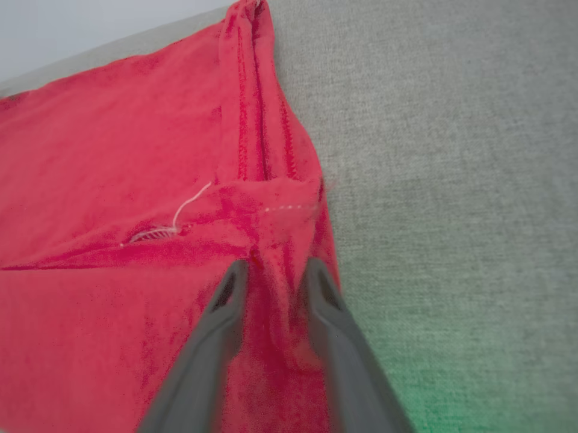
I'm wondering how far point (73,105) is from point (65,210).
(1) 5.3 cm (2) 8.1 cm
2
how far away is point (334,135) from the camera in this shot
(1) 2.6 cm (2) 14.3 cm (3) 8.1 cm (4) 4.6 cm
2
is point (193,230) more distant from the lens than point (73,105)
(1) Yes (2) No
2
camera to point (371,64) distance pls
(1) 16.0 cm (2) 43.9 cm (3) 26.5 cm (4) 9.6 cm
1
